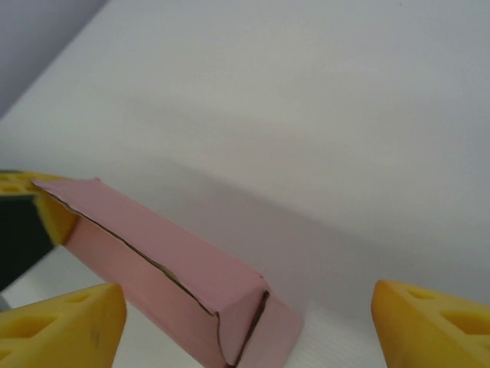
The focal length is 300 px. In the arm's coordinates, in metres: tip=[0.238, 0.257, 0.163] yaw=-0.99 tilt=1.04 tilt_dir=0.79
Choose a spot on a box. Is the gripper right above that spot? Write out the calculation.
Box: pixel (184, 261)
Where the gripper would land: (318, 334)
Offset right in the picture: about -0.031 m
Offset up in the picture: about 0.018 m
Picture right, in the arm's axes = (cos(yaw), sin(yaw)) = (cos(-0.99), sin(-0.99)) = (0.549, -0.836)
Picture up, in the arm's axes = (-sin(yaw), cos(yaw)) = (0.836, 0.549)
Move = offset right * picture right + offset up * picture up = -0.031 * (0.549, -0.836) + 0.018 * (0.836, 0.549) = (-0.002, 0.036) m
Target = tip + move = (0.238, 0.257) + (-0.002, 0.036) = (0.236, 0.293) m
Distance to move = sqrt((-0.002)^2 + 0.036^2) = 0.036 m
Lined up (within 0.02 m)? 0.036 >= 0.02, so no
